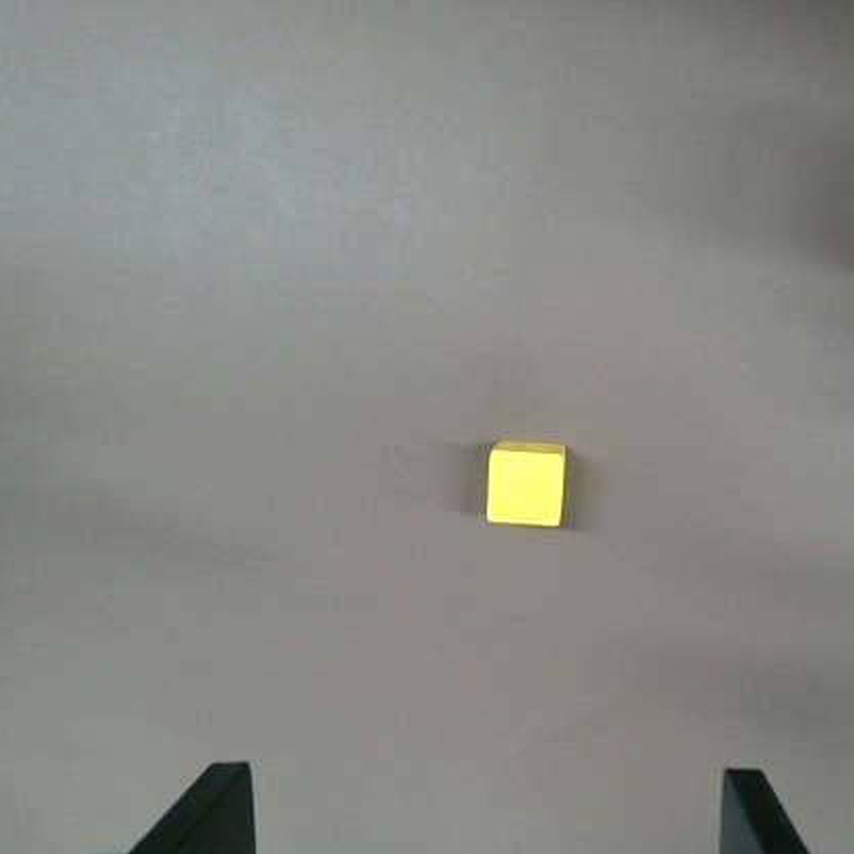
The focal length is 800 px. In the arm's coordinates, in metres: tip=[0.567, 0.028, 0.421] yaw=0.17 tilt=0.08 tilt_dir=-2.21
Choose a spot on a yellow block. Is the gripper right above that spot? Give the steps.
Yellow block: at (527, 473)
Going straight down, the gripper lands at: (560, 490)
Gap right in the picture ≈ -0.022 m
Gap up in the picture ≈ 0.012 m
Picture right, in the arm's axes = (cos(yaw), sin(yaw)) = (cos(0.17), sin(0.17)) = (0.986, 0.169)
Picture up, in the arm's axes = (-sin(yaw), cos(yaw)) = (-0.169, 0.986)
Move = gap right × picture right + gap up × picture up = -0.022 × (0.986, 0.169) + 0.012 × (-0.169, 0.986) = (-0.024, 0.008) m
Target = tip + move = (0.567, 0.028) + (-0.024, 0.008) = (0.543, 0.036) m
Length of the move = √((-0.024)² + 0.008²) = 0.025 m
Lined up (within 0.02 m)? 0.025 ≥ 0.02, so no
